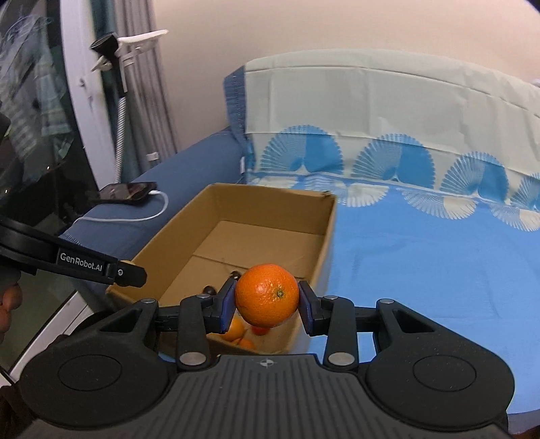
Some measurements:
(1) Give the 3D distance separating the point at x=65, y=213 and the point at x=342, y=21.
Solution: 183.7 centimeters
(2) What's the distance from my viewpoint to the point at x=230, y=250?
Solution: 52.3 centimeters
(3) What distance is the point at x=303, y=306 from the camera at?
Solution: 11.2 centimeters
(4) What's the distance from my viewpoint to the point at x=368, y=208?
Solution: 63.6 centimeters
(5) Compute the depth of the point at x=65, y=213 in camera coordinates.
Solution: 128.6 centimeters
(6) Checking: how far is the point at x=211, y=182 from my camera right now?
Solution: 64.6 centimeters
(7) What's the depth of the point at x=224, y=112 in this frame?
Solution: 100.4 centimeters
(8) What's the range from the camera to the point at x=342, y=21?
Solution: 62.2 centimeters
